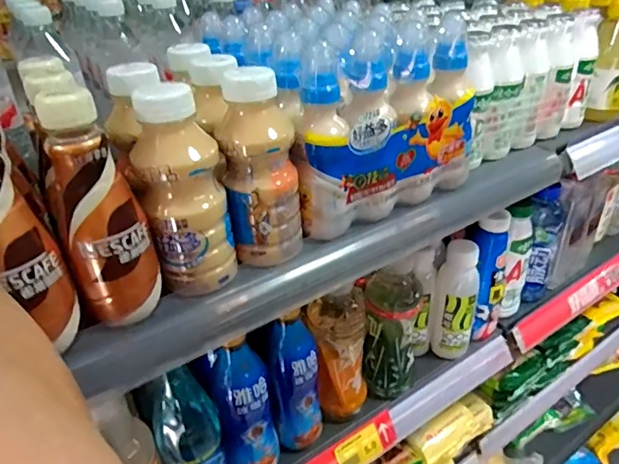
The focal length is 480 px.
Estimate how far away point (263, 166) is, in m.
0.35
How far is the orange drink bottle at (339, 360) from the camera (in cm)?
58.8
